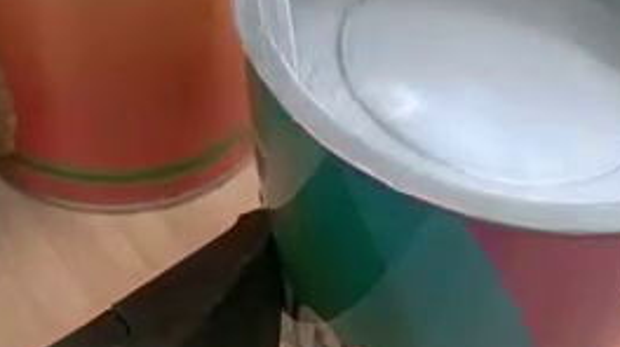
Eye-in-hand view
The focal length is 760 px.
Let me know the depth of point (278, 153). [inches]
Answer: 3.3
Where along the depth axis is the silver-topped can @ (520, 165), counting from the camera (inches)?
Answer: 3.3
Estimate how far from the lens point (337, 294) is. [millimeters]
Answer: 91
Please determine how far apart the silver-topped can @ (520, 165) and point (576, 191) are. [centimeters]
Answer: 0.7
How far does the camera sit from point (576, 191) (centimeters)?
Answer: 8.2
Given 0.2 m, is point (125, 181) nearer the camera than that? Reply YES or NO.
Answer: YES
